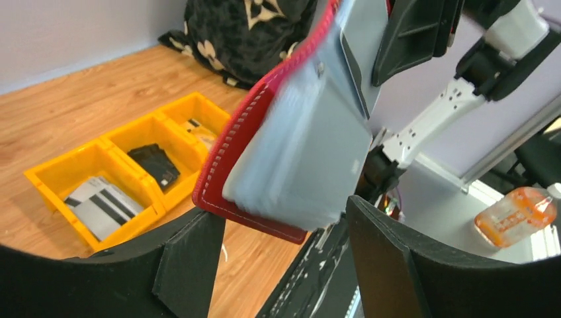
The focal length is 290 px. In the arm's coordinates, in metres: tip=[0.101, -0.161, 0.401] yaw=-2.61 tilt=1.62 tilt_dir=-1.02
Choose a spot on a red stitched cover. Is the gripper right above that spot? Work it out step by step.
Red stitched cover: pixel (240, 129)
Going straight down, the gripper lands at: (284, 197)
Gap right in the picture: about -0.029 m
Gap up in the picture: about -0.002 m
Picture right, in the arm's axes = (cos(yaw), sin(yaw)) = (cos(-2.61), sin(-2.61)) = (-0.862, -0.507)
Picture up, in the arm's axes = (-sin(yaw), cos(yaw)) = (0.507, -0.862)
Move = gap right * picture right + gap up * picture up = -0.029 * (-0.862, -0.507) + (-0.002) * (0.507, -0.862) = (0.024, 0.016) m
New position = tip + move = (0.101, -0.161) + (0.024, 0.016) = (0.125, -0.145) m
Length of the move = sqrt(0.024^2 + 0.016^2) = 0.029 m
Lined up (within 0.02 m)? 0.029 >= 0.02, so no
